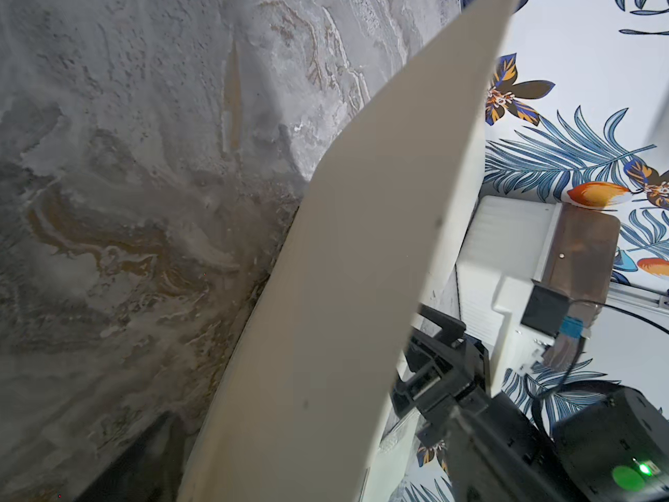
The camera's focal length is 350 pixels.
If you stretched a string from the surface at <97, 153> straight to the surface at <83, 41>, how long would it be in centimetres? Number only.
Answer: 3.5
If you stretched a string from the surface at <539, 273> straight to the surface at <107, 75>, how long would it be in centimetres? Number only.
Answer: 62.2
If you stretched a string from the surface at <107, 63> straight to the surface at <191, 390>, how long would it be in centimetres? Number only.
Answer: 15.4
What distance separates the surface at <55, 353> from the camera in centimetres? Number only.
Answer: 12.9
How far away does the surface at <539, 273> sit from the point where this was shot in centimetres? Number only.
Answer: 57.7
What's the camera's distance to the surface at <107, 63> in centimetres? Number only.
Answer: 11.8
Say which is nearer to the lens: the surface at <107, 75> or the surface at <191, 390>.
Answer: surface at <107, 75>
